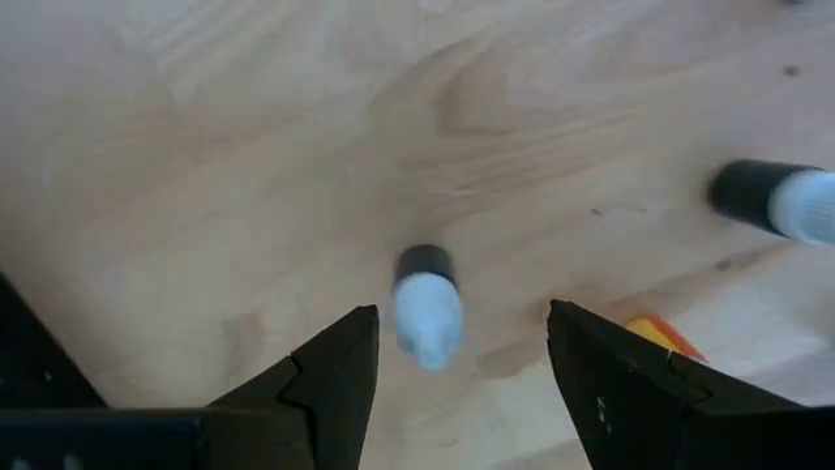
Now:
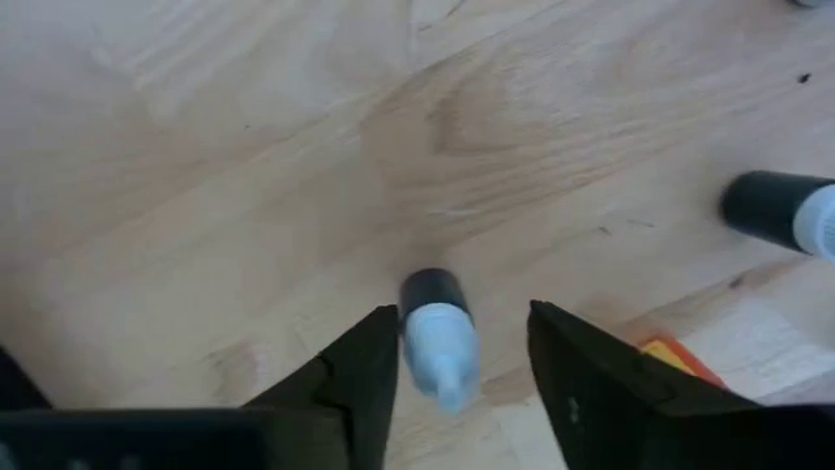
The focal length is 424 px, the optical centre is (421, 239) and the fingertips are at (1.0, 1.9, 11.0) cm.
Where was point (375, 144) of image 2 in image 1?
[381, 126]
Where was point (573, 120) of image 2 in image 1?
[570, 107]
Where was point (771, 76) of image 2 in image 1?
[760, 69]
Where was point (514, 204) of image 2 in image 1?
[511, 186]
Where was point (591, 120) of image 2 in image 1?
[587, 108]
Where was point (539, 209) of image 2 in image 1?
[536, 192]
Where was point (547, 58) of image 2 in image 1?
[545, 46]
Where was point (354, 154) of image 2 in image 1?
[360, 136]
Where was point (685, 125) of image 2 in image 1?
[677, 115]
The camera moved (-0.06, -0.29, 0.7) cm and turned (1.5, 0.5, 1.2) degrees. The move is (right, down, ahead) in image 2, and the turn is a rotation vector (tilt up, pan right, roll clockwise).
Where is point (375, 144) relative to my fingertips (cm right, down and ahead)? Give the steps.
In image 1: (381, 126)
Lens distortion: small
Without the rotation = (381, 126) rotated by (-1.5, -0.5, -1.2) degrees = (375, 139)
Parallax in y = 139 − 144 = -5 px, too small to triangulate
Estimated depth ≈ 11.2 cm
Right of the camera = (x − centre x) × depth ÷ focal length = (375 − 421) × 11.2 ÷ 424 = -1.2 cm
Down from the camera = (y − centre y) × depth ÷ focal length = (144 − 239) × 11.2 ÷ 424 = -2.5 cm
Offset = (right, down, depth) − fingertips = (-1.2, -2.5, 11.2) − (1.0, 1.9, 11.0) = (-2.2, -4.4, 0.2) cm
Between the fingers? no
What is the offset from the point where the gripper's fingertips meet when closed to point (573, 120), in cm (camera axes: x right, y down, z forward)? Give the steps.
In image 1: (570, 107)
Lens distortion: small
Without the rotation = (570, 107) rotated by (-1.5, -0.5, -1.2) degrees = (562, 116)
Parallax in x = 562 − 573 = -11 px
Pixels from centre = 562 − 421 = 141 px
Depth = (focal length × move right − pixels from centre × move ahead) ÷ parallax = (424 × (-0.06) − 141 × 0.7) ÷ (-11) = (-25.44 − 98.7) ÷ (-11) = -124.14 ÷ (-11) = 11.3 cm
Right of the camera = (x − centre x) × depth ÷ focal length = (573 − 421) × 11.3 ÷ 424 = 4.1 cm
Down from the camera = (y − centre y) × depth ÷ focal length = (120 − 239) × 11.3 ÷ 424 = -3.2 cm
Offset = (right, down, depth) − fingertips = (4.1, -3.2, 11.3) − (1.0, 1.9, 11.0) = (3.1, -5.1, 0.3) cm
Between the fingers? no
